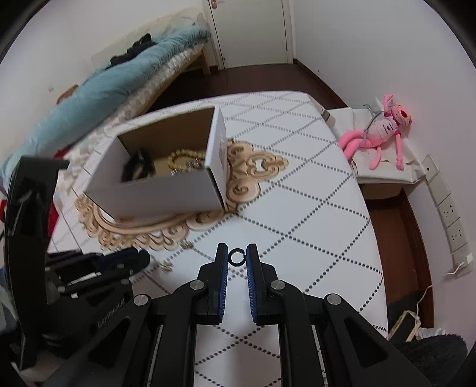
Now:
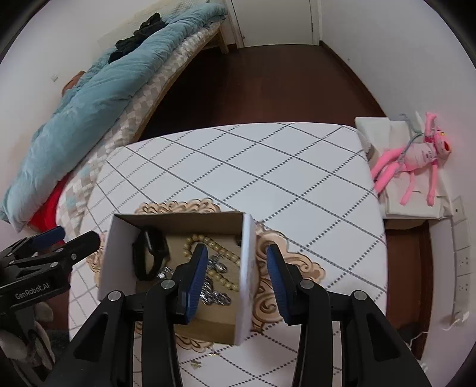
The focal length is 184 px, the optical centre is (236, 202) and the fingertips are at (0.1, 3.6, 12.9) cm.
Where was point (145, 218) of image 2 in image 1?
[137, 138]
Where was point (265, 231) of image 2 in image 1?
[235, 143]
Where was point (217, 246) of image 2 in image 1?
[196, 153]
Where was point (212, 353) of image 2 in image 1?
[186, 247]
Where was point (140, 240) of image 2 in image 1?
[131, 162]
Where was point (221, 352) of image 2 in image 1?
[195, 243]
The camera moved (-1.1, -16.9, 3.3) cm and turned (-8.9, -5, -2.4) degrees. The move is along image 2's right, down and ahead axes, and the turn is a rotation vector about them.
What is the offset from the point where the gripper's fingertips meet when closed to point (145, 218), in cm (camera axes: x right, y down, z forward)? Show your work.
In image 1: (137, 138)
Lens distortion: too large to triangulate
Depth ≈ 19.9 cm
Right of the camera ≈ -10.9 cm
Down from the camera ≈ 1.9 cm
From the fingertips = (right, down, depth) - fingertips = (-10.9, 1.9, 19.9) - (0.1, 3.6, 12.9) = (-11.0, -1.7, 7.0) cm
Between the fingers? no
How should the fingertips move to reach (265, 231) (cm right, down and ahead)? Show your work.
In image 1: (235, 143)
Lens distortion: small
Without the rotation = (235, 143) rotated by (8.9, 5, 2.4) degrees = (255, 110)
Shift in y = 110 - 231 = -121 px
Pixels from centre = 110 - 202 = -92 px
Depth = (focal length · move down - pixels from centre · move ahead) / shift = (184 · (-16.9) - (-92) · 3.3) / (-121) = (-3109.6 - (-303.6)) / (-121) = -2806 / (-121) = 23.2 cm
Right of the camera = (x - centre x) · depth / focal length = (265 - 236) · 23.2 / 184 = 3.7 cm
Down from the camera = (y - centre y) · depth / focal length = (231 - 202) · 23.2 / 184 = 3.7 cm
From the fingertips = (right, down, depth) - fingertips = (3.7, 3.7, 23.2) - (0.1, 3.6, 12.9) = (3.6, 0.1, 10.3) cm
Between the fingers? no
